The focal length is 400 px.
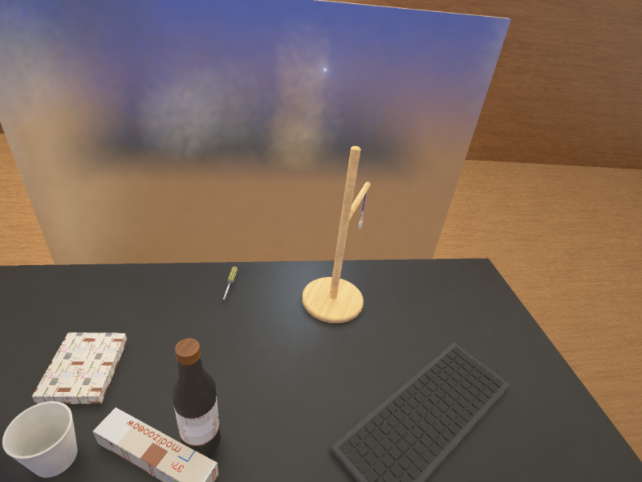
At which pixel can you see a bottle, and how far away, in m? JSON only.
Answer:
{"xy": [195, 400], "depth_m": 0.547}

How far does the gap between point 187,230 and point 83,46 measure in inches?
22.29

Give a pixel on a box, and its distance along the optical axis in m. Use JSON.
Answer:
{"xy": [81, 369], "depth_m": 0.712}

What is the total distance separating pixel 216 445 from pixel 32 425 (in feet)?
0.883

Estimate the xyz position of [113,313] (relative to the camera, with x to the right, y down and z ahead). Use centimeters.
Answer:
(-43.8, 15.4, 84.9)

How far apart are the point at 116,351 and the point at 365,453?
1.584ft

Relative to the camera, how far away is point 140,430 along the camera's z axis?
619 mm

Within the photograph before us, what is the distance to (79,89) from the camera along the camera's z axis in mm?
1008

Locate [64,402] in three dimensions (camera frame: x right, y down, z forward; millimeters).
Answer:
(-432, 271, 677)

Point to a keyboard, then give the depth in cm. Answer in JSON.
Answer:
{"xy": [420, 420], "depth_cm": 70.3}

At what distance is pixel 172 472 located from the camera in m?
0.575

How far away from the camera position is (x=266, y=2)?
3.128 feet

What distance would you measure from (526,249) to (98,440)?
2371 mm

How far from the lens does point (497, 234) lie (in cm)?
249.5

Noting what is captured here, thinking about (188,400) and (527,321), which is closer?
(188,400)

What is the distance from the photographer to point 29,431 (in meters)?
0.592

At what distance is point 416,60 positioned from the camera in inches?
42.62

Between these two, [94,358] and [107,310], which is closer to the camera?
[94,358]

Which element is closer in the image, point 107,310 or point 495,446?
point 495,446

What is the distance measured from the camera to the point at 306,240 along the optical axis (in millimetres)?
1389
